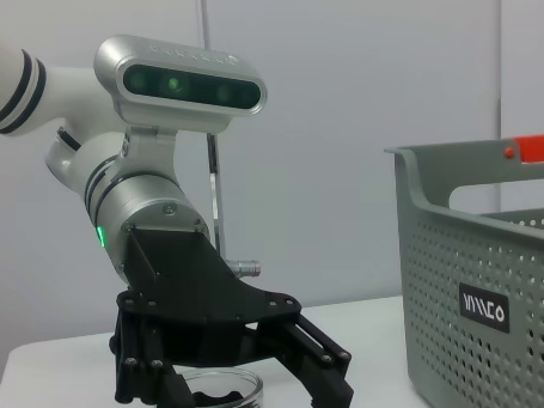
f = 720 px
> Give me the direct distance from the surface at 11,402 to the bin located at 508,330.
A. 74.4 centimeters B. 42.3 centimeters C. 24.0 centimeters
B
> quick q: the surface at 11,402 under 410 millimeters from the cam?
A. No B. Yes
A
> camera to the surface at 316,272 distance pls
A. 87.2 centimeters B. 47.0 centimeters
A
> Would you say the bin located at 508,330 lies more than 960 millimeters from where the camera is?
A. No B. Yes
A
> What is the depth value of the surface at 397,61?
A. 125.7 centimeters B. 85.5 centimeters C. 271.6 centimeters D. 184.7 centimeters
B
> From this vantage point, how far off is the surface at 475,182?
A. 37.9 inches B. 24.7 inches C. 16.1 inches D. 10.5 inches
B
